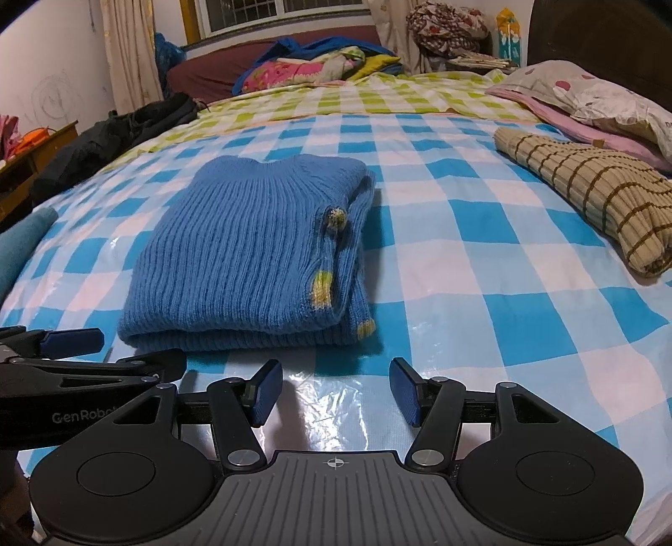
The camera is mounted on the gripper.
please estimate depth for the spot at (340, 233)
A rough figure will do.
190 millimeters

dist the spot at (495, 245) to the spot at (544, 112)? A rough figure will do.
648 millimeters

Which sits closer to the camera, the spot at (111, 105) or the spot at (544, 112), in this frame?
the spot at (544, 112)

Could you figure out which of the spot at (209, 79) and the spot at (428, 221) is farther away?
the spot at (209, 79)

How far away does the spot at (495, 245) sit from the point where this was shot? A rough figure will do.
232 millimeters

What distance separates the spot at (222, 266) from the camera? A rough figure will do.
175 millimeters

how far between the spot at (340, 233) and the spot at (222, 266)
A rough figure will do.
74 millimeters

